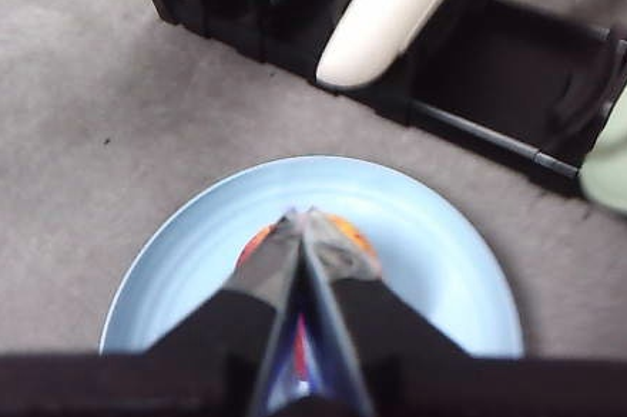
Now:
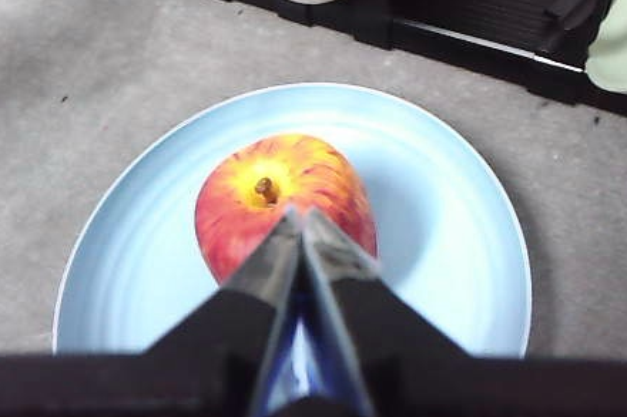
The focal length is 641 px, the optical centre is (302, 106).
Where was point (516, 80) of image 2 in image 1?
[519, 168]
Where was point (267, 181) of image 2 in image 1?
hidden
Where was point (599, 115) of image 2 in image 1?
[590, 210]
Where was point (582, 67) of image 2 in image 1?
[578, 167]
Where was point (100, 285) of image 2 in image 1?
[138, 325]
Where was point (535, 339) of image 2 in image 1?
hidden
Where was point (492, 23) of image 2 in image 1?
[501, 113]
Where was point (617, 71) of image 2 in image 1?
[609, 180]
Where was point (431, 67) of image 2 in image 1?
[443, 148]
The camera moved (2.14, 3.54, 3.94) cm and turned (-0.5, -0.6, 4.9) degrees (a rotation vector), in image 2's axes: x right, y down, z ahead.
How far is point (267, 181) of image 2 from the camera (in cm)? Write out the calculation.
In image 1: hidden, so can't triangulate
Depth by eye ≈ 24.6 cm
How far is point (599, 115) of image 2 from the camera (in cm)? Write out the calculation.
In image 1: (590, 210)
Lens distortion: small
Without the rotation = (590, 210) rotated by (0.5, 0.6, -4.9) degrees = (605, 179)
Parallax in y = 179 - 115 = 64 px
Pixels from centre = 179 - 106 = 73 px
Depth = (focal length × move down - pixels from centre × move ahead) / parallax = (641 × 3.54 - 73 × 3.94) / 64 = (2269.14 - 287.62) / 64 = 1981.52 / 64 = 31.0 cm
